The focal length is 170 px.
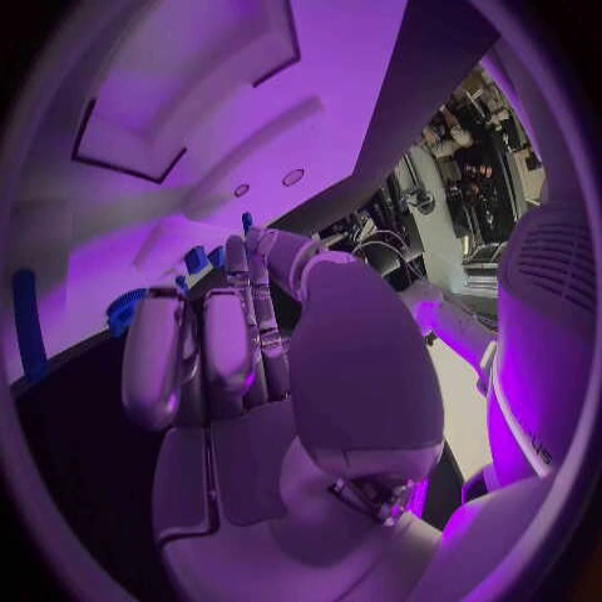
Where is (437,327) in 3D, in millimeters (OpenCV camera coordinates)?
(415, 67, 396)

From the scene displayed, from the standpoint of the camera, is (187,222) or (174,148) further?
(187,222)

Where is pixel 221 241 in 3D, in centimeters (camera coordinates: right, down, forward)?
(-9.2, -5.7, 18.7)

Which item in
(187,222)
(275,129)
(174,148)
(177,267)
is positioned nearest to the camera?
(174,148)

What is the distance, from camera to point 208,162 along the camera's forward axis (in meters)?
0.078

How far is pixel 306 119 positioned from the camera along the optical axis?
87 millimetres

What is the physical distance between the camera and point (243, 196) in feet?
0.434

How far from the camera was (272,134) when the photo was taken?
8.5 centimetres

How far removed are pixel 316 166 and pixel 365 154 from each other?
84mm

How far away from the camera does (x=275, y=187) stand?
149mm

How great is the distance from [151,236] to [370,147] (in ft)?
0.780

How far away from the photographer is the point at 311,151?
0.406 ft

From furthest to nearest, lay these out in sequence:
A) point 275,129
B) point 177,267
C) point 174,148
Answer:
point 177,267 > point 275,129 > point 174,148

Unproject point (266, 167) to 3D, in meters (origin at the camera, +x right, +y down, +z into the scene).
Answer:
(-0.023, -0.081, 0.112)

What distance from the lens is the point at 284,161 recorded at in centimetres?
11.7

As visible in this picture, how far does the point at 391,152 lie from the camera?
199 mm

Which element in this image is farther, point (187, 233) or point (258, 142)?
point (187, 233)

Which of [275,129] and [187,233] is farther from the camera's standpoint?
[187,233]

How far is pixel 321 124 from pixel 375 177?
26.6 centimetres

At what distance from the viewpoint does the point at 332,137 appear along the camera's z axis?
0.117 m

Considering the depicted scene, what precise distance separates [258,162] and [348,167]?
14.7 cm

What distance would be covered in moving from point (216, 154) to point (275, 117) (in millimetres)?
38

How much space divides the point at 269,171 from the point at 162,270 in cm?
14.6
